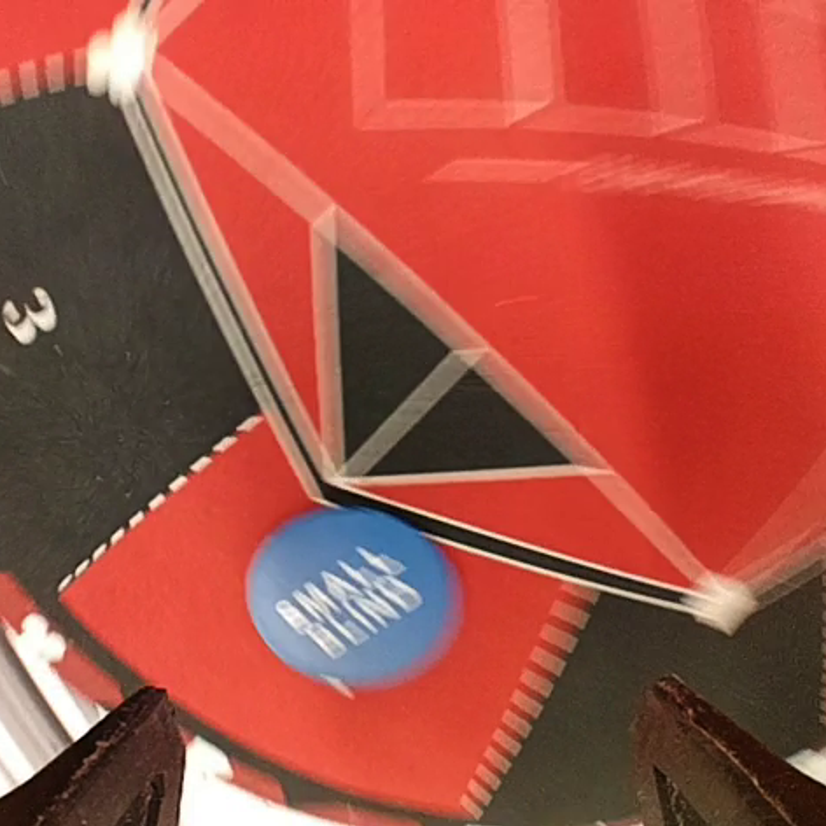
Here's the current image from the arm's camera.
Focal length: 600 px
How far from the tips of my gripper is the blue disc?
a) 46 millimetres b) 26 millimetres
a) 46 millimetres

